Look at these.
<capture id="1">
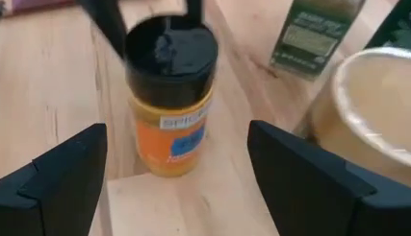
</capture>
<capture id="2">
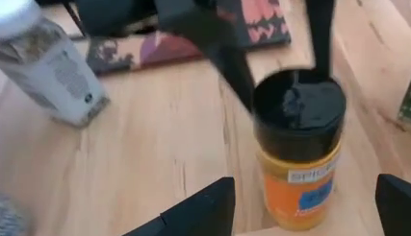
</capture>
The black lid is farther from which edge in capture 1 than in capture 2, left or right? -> right
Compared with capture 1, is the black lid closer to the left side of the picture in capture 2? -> no
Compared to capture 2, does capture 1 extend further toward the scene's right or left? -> right
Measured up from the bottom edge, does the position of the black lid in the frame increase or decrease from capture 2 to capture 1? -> increase
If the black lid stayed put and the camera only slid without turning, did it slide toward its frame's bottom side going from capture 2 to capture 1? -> yes
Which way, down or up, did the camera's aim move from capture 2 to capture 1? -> down
